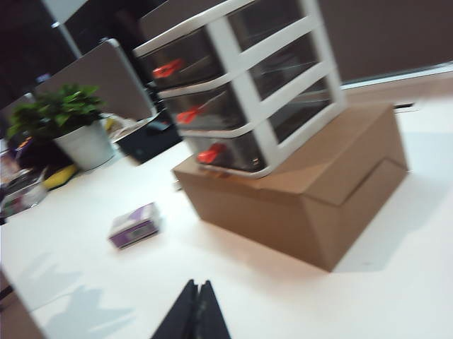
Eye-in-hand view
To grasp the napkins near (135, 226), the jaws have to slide left.
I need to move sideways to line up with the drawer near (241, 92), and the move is 0.5 in right.
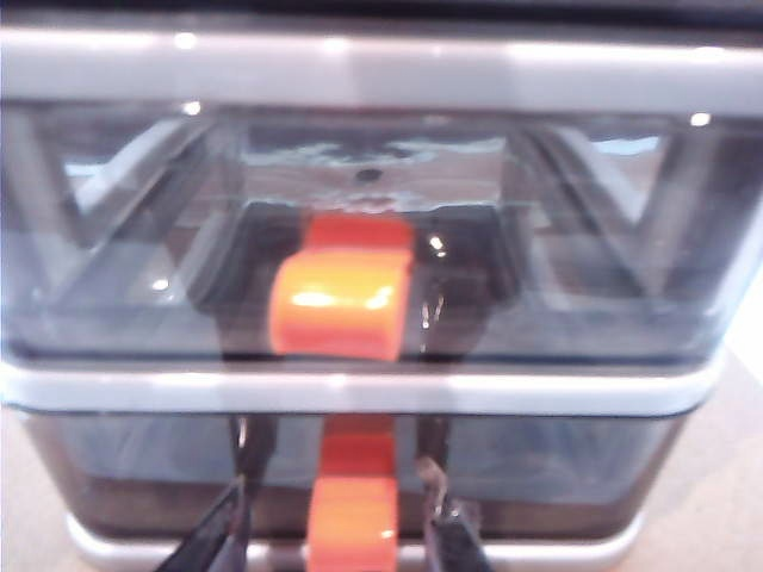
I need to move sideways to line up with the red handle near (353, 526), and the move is 0.1 in right.
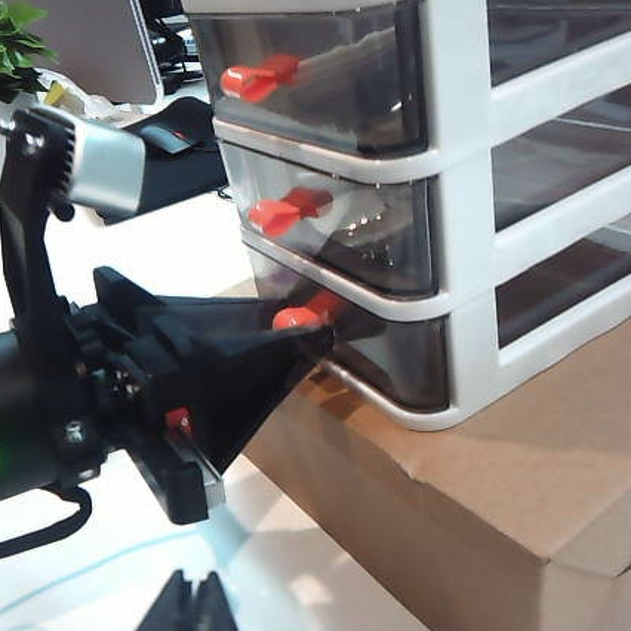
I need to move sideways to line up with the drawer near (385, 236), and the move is 1.9 in right.
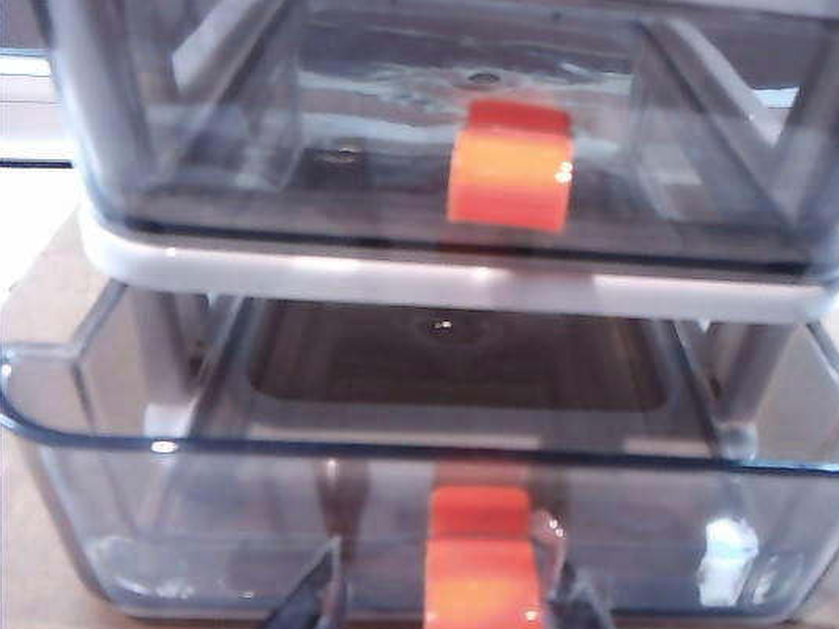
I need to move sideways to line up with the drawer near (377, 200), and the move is 0.4 in left.
